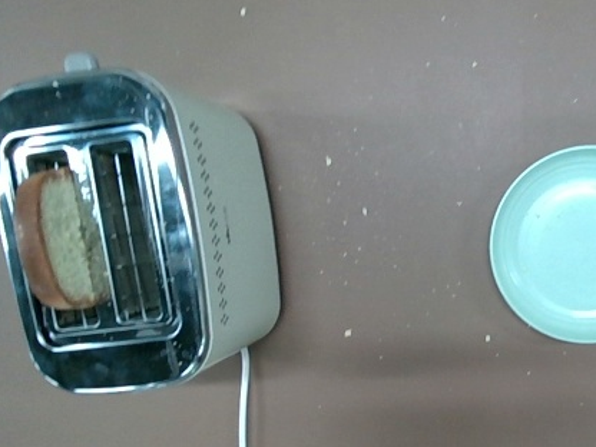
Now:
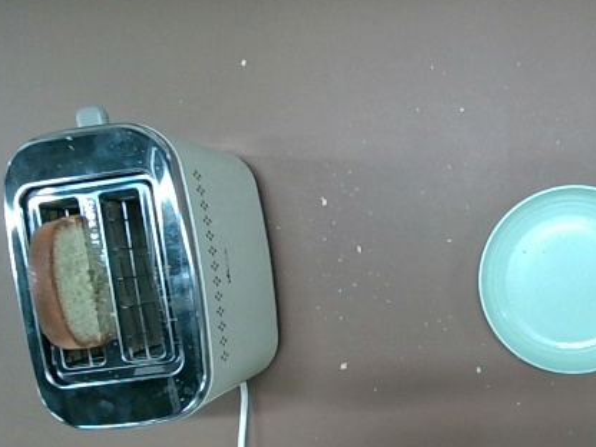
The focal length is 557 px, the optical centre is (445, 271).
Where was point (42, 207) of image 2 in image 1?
[29, 159]
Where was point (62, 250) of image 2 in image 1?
[50, 203]
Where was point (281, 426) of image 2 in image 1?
[283, 393]
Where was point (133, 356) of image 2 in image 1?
[129, 317]
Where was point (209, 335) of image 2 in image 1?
[208, 298]
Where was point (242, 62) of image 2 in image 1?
[242, 11]
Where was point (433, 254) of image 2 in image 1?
[442, 217]
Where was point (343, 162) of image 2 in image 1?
[348, 119]
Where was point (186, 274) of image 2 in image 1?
[183, 232]
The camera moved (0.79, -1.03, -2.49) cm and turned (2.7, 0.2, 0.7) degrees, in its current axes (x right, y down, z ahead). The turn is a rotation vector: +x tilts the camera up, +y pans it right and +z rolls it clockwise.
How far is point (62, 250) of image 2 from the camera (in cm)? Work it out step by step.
In image 1: (50, 203)
Lens distortion: small
Without the rotation = (50, 203) rotated by (-2.7, -0.2, -0.7) degrees = (48, 234)
Shift in y = 234 - 250 = -16 px
Pixels from centre = 234 - 271 = -37 px
Depth = (focal length * move down - pixels from centre * move ahead) / shift = (557 * (-1.03) - (-37) * (-2.49)) / (-16) = (-573.71 - 92.13) / (-16) = -665.84 / (-16) = 41.6 cm
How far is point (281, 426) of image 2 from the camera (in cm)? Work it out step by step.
In image 1: (283, 393)
Lens distortion: small
Without the rotation = (283, 393) rotated by (-2.7, -0.2, -0.7) degrees = (281, 423)
Shift in y = 423 - 426 = -3 px, too small to triangulate
Estimated depth ~ 63.3 cm
